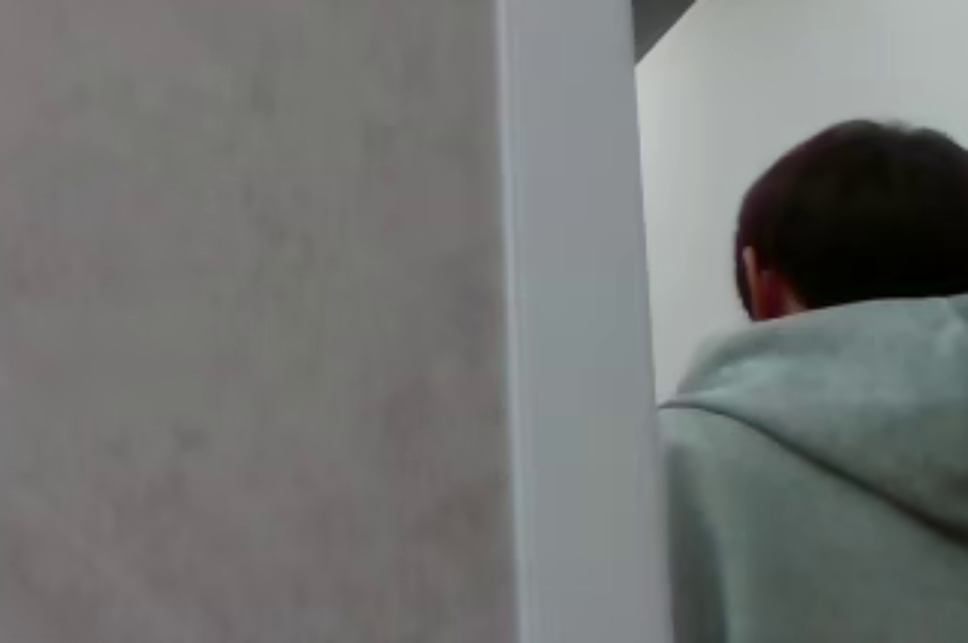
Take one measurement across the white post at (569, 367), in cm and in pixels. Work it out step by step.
Physical span ≈ 6.2 cm
Edge pixels: (503, 370), (650, 364)
Span in the image = √((650 - 503)² + (370 - 364)²) = 147 px
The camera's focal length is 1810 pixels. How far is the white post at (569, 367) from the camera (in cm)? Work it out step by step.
Distance from the camera = focal length × physical span / span in the image = 1810 × 6.2 / 147 = 76.3 cm
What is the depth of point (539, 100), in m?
0.775
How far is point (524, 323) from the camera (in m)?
0.736
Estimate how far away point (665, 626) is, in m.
0.701
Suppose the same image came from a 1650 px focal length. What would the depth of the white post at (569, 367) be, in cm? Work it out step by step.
Distance from the camera = focal length × physical span / span in the image = 1650 × 6.2 / 147 = 69.6 cm
